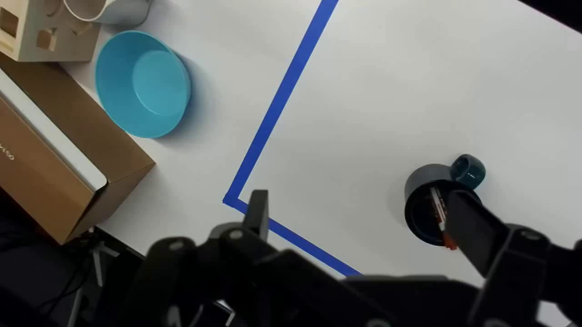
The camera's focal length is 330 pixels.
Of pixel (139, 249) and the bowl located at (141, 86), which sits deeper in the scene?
Probably pixel (139, 249).
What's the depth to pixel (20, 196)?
Its depth is about 0.613 m.
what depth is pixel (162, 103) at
The camera is 0.630 m from pixel (162, 103).
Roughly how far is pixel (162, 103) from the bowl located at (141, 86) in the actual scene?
My estimate is 0.052 m.
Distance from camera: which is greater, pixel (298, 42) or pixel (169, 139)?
Pixel (169, 139), I'd say.
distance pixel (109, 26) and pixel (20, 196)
Looks like 0.354 m.
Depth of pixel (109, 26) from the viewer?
Roughly 0.616 m from the viewpoint.
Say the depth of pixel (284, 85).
About 0.562 m from the camera.
